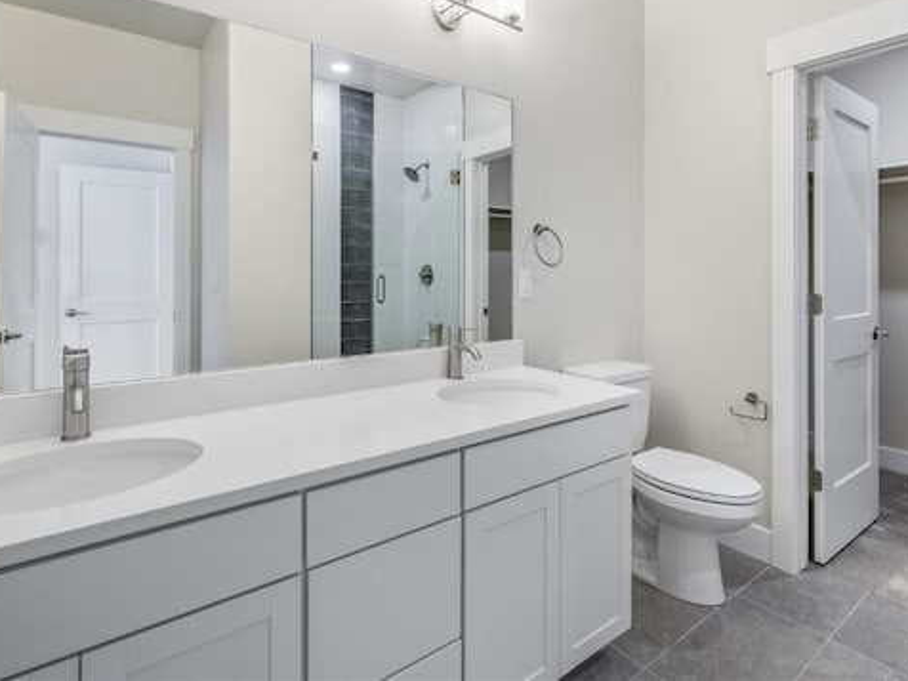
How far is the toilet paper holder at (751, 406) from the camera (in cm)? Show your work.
Edges: (728, 408), (768, 408)
Real size ≈ 16.6 cm
Size in the image = 768 - 728 = 40 px
Focal length ≈ 520 px
Depth = focal length * real size / size in the image = 520 * 16.6 / 40 = 215.8 cm
